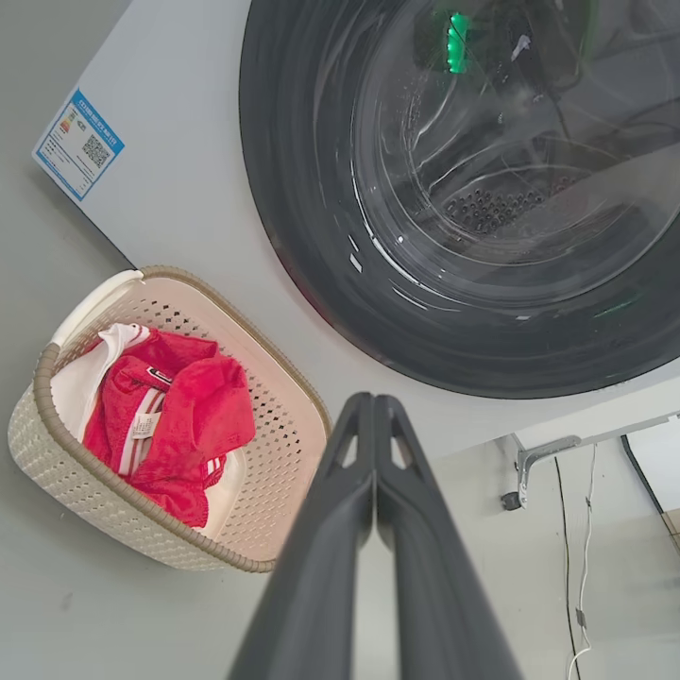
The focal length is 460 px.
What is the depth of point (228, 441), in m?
0.478
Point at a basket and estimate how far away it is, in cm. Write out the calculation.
Position in the image: (161, 298)
Edges: (111, 536), (243, 318)
Apparent size = √((243 − 111)² + (536 − 318)²) = 255 px
Real size ≈ 22.9 cm
Distance from the camera = focal length × real size / apparent size = 460 × 22.9 / 255 = 41.3 cm
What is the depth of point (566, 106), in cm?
39.1
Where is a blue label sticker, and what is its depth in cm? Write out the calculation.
Position in the image: (81, 147)
Edges: (53, 125), (107, 168)
Apparent size = √((107 − 53)² + (168 − 125)²) = 69 px
Real size ≈ 6.7 cm
Distance from the camera = focal length × real size / apparent size = 460 × 6.7 / 69 = 44.7 cm
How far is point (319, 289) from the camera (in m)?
0.443
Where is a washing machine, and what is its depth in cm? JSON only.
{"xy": [526, 201], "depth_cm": 43.9}
